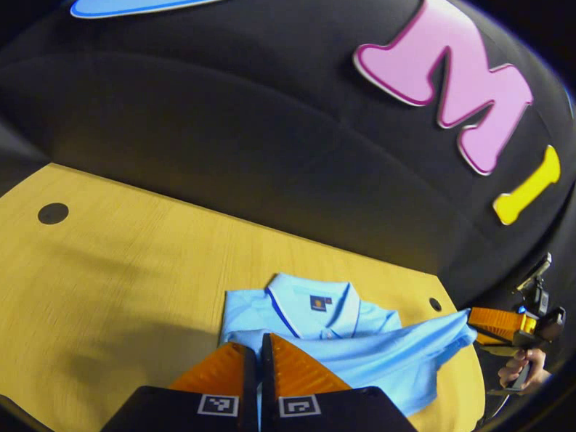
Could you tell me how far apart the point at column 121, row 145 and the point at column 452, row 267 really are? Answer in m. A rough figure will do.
Estimated: 0.83 metres.
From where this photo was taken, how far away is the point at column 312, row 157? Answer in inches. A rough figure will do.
Roughly 12 inches from the viewpoint.
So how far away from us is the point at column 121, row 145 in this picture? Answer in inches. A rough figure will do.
The depth is 10 inches.
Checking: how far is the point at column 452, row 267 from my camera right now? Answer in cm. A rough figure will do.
Depth: 55 centimetres.
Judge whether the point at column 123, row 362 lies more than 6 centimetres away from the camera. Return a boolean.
true
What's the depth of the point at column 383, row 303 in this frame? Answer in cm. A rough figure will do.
Around 39 centimetres.
